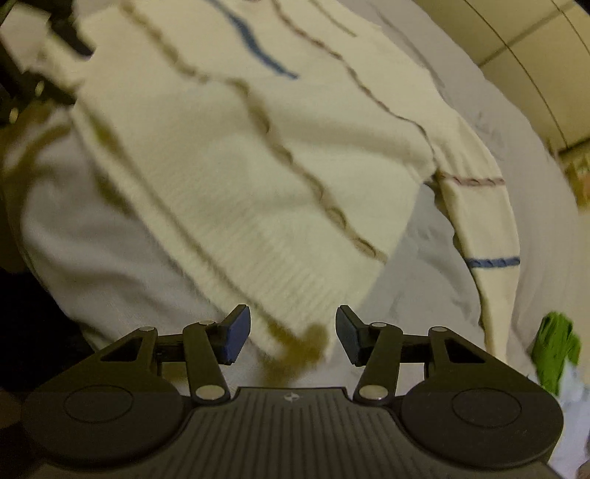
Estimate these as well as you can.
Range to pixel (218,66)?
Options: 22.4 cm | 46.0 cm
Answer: 22.4 cm
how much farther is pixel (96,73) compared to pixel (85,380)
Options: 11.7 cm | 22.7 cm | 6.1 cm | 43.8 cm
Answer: 11.7 cm
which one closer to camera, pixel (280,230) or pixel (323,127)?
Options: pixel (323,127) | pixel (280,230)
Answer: pixel (280,230)
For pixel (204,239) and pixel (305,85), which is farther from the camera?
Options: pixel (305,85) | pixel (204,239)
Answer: pixel (305,85)
